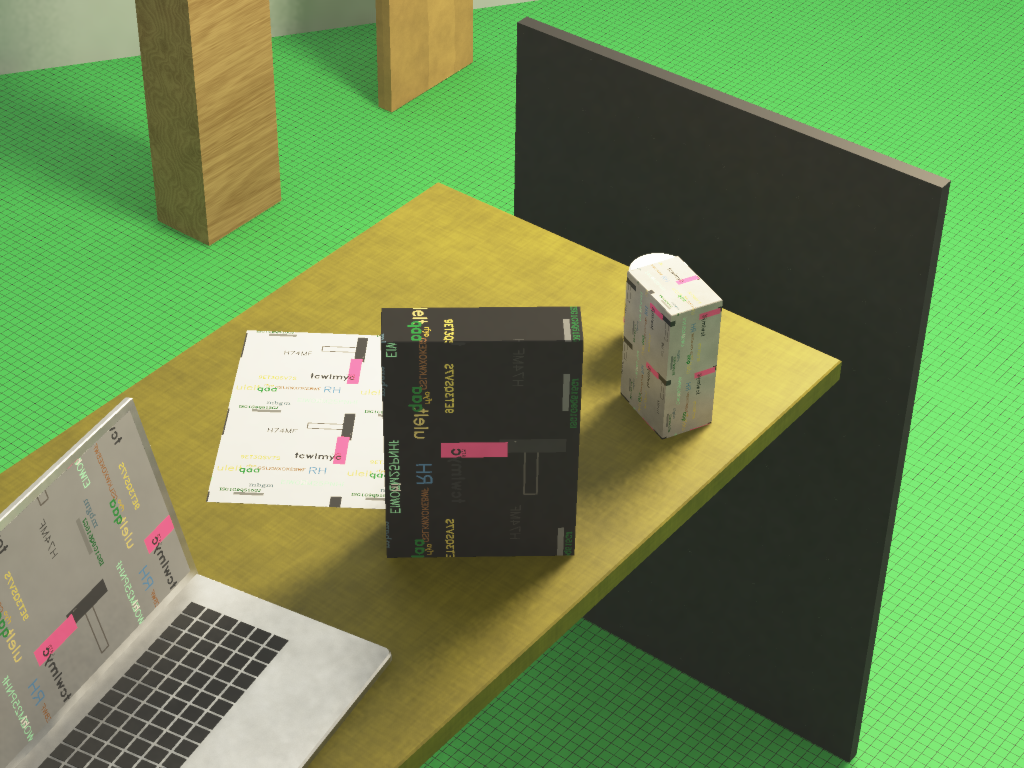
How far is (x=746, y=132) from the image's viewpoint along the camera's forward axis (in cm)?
260.3

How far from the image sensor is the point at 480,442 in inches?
82.33

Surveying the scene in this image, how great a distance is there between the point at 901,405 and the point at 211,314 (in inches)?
62.33

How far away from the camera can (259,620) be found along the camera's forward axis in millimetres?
2091

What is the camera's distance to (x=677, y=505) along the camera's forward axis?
2250 millimetres

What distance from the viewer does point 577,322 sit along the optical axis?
2.041 m

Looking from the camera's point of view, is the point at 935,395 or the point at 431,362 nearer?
the point at 431,362

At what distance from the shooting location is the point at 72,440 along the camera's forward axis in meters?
2.319

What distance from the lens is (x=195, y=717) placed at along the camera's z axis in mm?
1989

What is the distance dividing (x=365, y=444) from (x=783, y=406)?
46.1 centimetres

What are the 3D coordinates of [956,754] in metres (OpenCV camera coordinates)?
(0.629, 0.524, 3.069)

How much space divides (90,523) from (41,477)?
3.03 inches

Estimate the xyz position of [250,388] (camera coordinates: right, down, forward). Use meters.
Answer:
(-0.288, 0.005, 2.393)

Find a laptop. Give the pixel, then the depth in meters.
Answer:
[150, 633], 2.075 meters

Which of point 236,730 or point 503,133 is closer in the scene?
point 236,730

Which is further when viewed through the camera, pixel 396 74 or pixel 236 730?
pixel 396 74

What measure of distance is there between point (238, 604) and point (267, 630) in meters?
0.047

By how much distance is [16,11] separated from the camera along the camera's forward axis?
4446 mm
